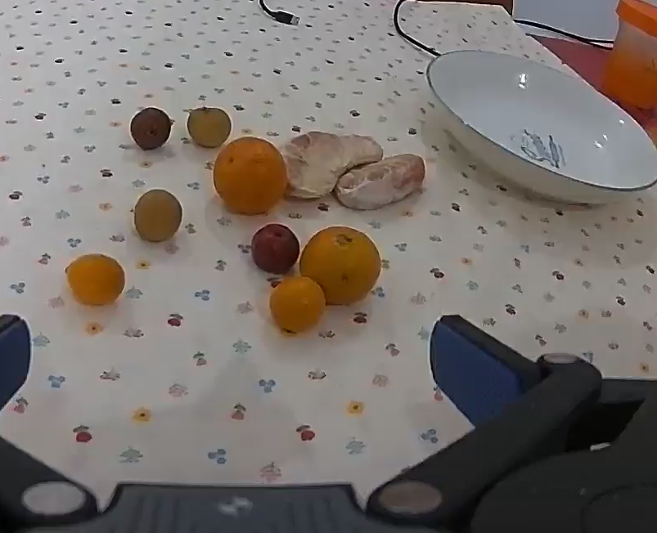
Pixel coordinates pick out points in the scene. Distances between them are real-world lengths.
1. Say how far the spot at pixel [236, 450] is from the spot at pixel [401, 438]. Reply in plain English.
Measured point to point, the spot at pixel [236, 450] and the spot at pixel [401, 438] are 69 mm apart.
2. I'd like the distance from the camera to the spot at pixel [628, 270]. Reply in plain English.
The distance from the camera to the spot at pixel [628, 270] comes out to 383 mm.
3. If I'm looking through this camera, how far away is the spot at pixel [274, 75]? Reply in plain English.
The distance between the lens and the spot at pixel [274, 75] is 475 mm.
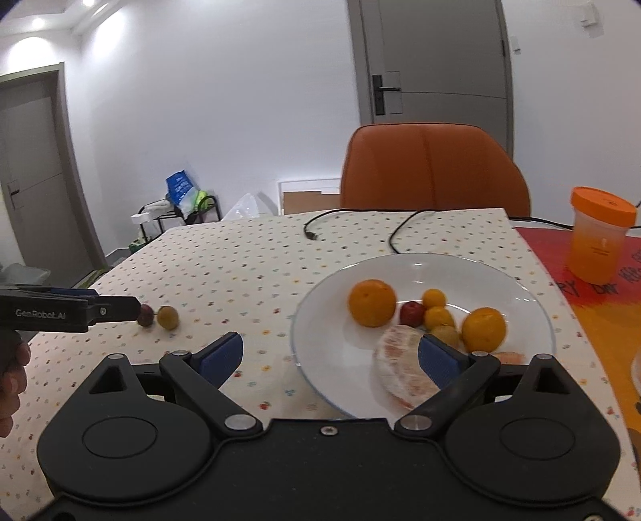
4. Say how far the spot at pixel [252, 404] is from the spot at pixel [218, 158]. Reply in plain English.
Measured point to point, the spot at pixel [252, 404] and the spot at pixel [218, 158] are 1905 mm apart.
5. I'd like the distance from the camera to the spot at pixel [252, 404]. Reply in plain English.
The distance from the camera to the spot at pixel [252, 404] comes out to 202 mm.
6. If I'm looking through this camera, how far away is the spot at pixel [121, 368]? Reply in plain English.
The distance between the lens and the spot at pixel [121, 368] is 70 mm.
